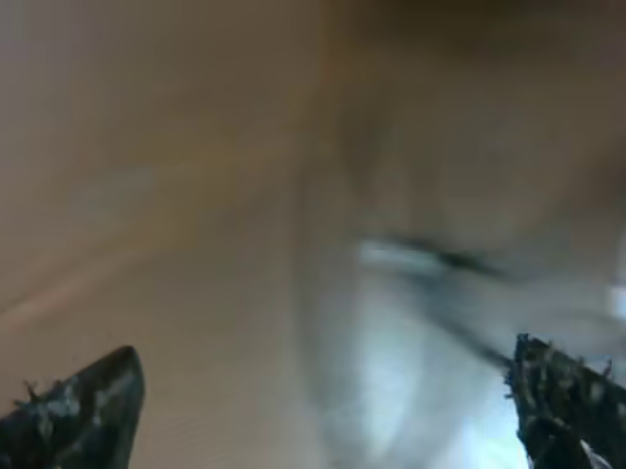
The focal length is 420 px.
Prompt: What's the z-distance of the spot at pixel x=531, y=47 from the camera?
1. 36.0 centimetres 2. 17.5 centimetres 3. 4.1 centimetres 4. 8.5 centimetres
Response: 2

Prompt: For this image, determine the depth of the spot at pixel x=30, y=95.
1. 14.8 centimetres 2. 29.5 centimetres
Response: 2

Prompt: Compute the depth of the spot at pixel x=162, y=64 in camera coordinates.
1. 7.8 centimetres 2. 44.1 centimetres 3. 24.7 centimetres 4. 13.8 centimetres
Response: 3

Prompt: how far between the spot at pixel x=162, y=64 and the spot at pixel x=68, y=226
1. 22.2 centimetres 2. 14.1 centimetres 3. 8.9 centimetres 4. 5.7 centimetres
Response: 2

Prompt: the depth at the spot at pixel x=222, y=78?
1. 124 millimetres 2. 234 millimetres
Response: 2

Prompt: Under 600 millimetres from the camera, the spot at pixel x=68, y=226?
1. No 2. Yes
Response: 2

